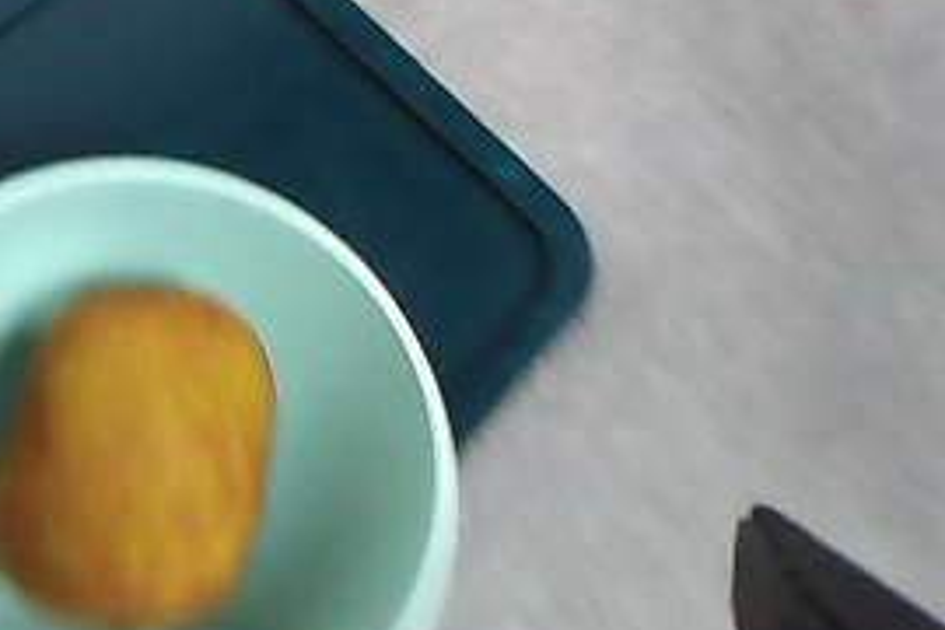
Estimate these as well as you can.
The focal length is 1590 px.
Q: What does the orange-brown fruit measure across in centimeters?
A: 5 cm
